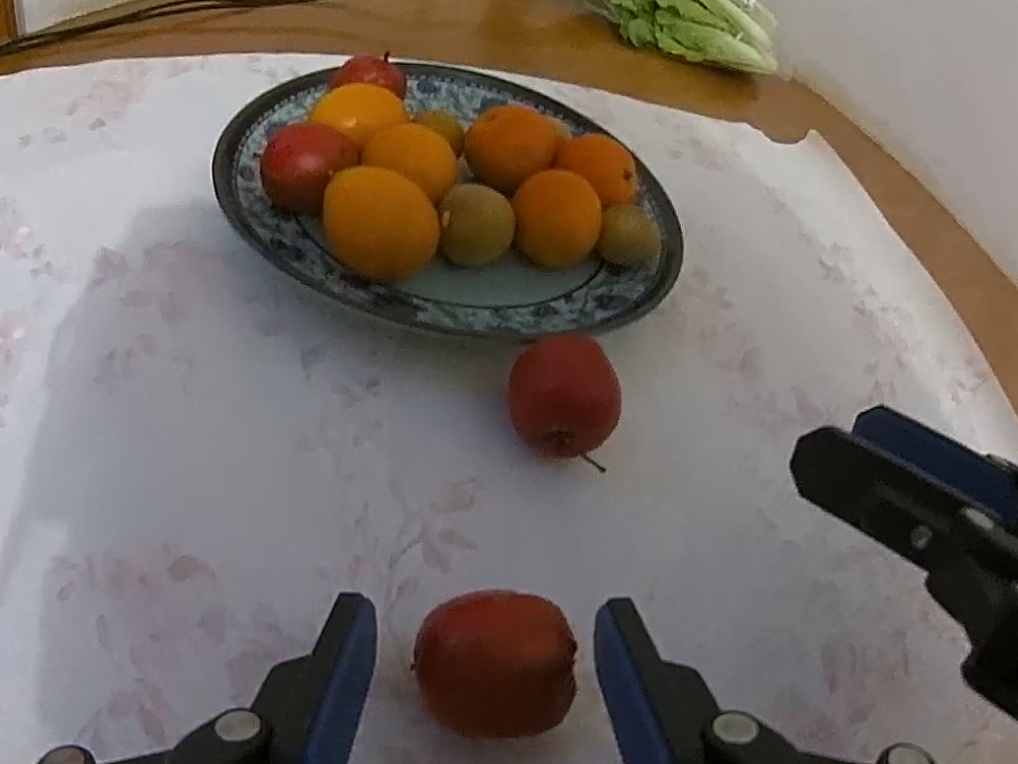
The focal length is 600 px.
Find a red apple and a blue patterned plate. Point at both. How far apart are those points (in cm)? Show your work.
Red apple: at (494, 677), depth ≈ 10.8 cm
Blue patterned plate: at (467, 301), depth ≈ 18.4 cm
Difference across the image ≈ 9.0 cm
Depth difference = 18.4 − 10.8 = 7.6 cm
Distance = √(difference across the image² + depth difference²) = √(9.0² + 7.6²) = 11.8 cm
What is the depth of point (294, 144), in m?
0.165
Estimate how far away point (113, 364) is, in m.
0.147
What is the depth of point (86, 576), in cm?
11.9
